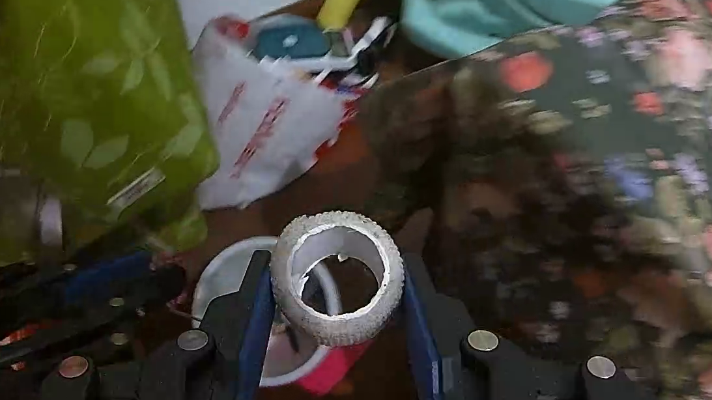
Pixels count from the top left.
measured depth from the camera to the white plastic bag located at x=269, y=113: 60 cm
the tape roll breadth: 4 cm
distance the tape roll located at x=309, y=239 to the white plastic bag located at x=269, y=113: 50 cm
